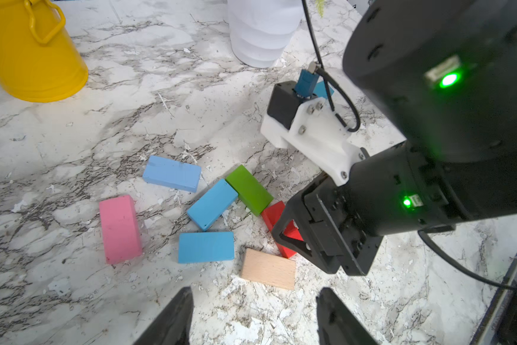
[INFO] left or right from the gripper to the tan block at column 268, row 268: right
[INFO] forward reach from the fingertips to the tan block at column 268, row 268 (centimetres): 9.4
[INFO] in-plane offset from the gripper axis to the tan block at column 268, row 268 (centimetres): 1.6 to the right, 9.1 down
